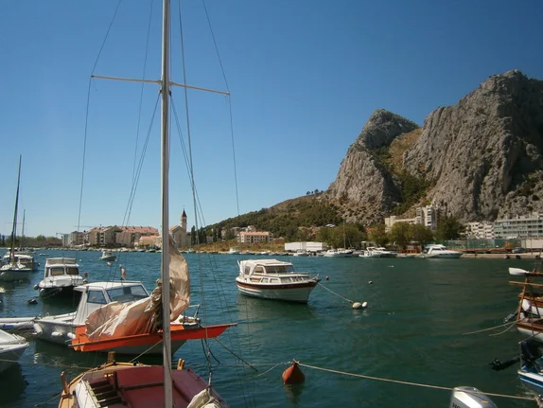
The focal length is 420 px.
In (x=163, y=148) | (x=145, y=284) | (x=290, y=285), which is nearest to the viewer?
(x=163, y=148)

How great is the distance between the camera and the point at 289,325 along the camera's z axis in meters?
27.8

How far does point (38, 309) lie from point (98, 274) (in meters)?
33.0

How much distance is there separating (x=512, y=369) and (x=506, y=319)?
839 centimetres

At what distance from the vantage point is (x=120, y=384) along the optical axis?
9999mm

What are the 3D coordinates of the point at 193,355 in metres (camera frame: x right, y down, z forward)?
(-3.75, 7.30, 20.28)

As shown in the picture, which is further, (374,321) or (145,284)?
(145,284)

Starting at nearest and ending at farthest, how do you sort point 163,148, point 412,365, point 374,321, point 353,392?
point 163,148
point 353,392
point 412,365
point 374,321

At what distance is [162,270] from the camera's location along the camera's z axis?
8106mm

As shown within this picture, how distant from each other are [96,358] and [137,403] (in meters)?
10.9

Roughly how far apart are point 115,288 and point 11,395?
631 cm

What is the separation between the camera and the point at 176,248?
9857 millimetres

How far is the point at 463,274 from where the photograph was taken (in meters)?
62.6

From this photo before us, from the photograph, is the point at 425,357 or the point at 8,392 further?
the point at 425,357

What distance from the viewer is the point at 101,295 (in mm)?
20546

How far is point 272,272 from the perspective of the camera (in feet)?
129

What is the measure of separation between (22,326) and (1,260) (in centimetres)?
6300

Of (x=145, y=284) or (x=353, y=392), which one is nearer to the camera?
(x=353, y=392)

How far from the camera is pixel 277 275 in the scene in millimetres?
37264

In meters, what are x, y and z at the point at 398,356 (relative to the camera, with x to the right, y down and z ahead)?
(5.96, 7.14, 19.63)

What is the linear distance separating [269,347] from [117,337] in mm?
13098

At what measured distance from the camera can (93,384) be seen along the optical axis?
10.2 m

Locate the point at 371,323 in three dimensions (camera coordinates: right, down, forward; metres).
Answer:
(6.63, 7.93, 27.84)
